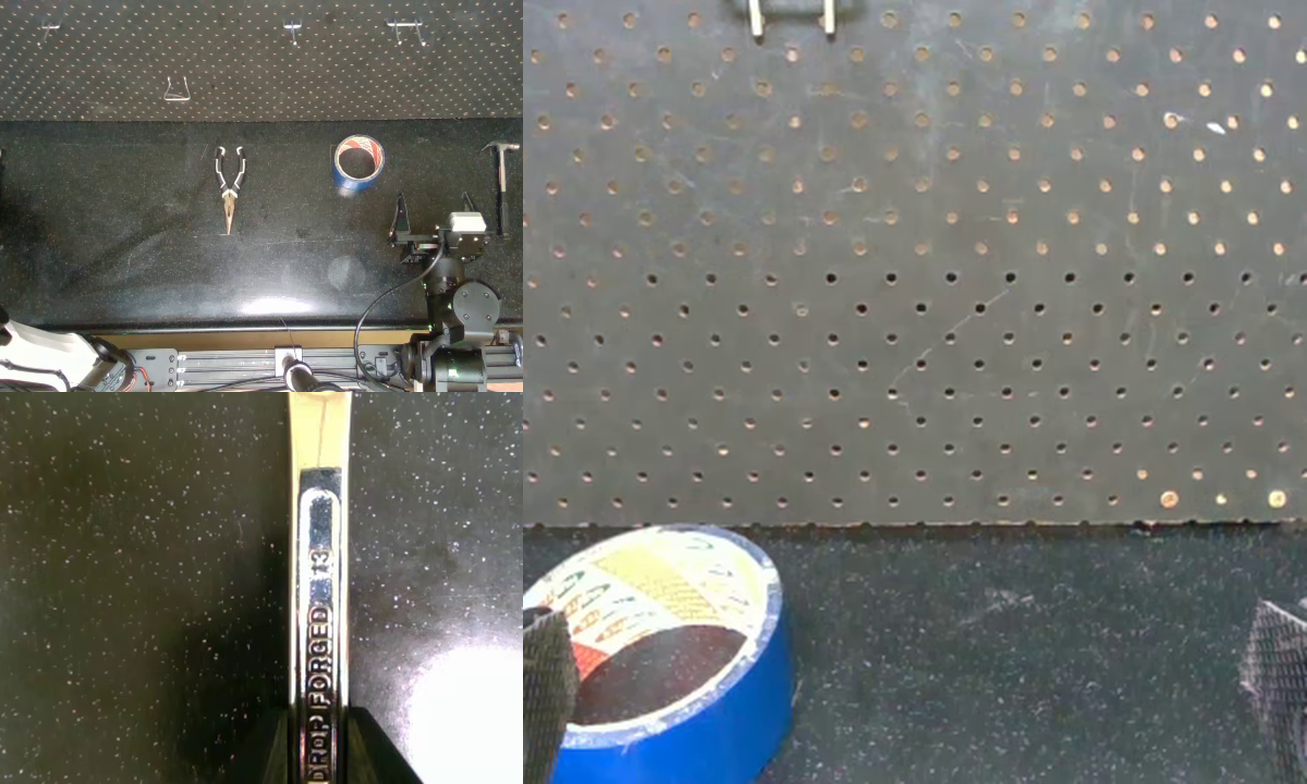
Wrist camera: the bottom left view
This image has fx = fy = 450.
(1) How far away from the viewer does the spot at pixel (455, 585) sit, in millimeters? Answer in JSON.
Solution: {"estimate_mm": 94}
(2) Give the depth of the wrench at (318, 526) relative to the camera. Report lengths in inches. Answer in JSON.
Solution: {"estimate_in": 3.6}
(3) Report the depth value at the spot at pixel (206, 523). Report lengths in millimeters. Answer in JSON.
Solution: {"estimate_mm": 97}
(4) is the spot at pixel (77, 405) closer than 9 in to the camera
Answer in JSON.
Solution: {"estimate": true}
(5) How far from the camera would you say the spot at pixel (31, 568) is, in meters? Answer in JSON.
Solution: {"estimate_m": 0.100}
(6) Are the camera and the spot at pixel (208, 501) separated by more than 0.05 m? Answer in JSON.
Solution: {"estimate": true}
